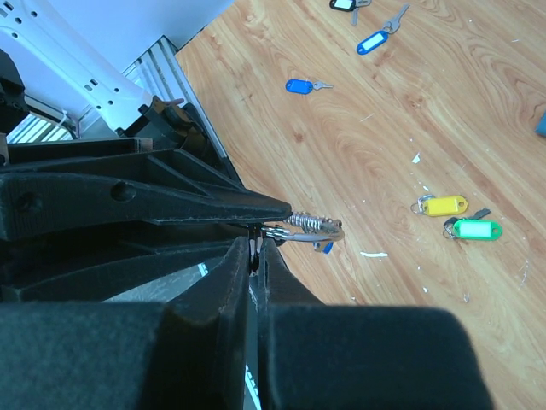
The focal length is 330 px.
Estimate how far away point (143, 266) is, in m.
0.148
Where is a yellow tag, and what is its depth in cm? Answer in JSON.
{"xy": [446, 205], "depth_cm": 40.2}
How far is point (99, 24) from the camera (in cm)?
64.5
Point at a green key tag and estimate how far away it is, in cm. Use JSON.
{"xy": [465, 228], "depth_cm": 38.6}
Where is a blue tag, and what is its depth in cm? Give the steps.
Location: (368, 44)
Opposite edges: (358, 51), (386, 33)
Size in the image = sqrt((386 - 358)^2 + (51 - 33)^2) = 33 px
Physical size ≈ 4.8 cm
Depth = focal length * physical size / size in the image = 330 * 4.8 / 33 = 48.0 cm
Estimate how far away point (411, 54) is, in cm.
47.4
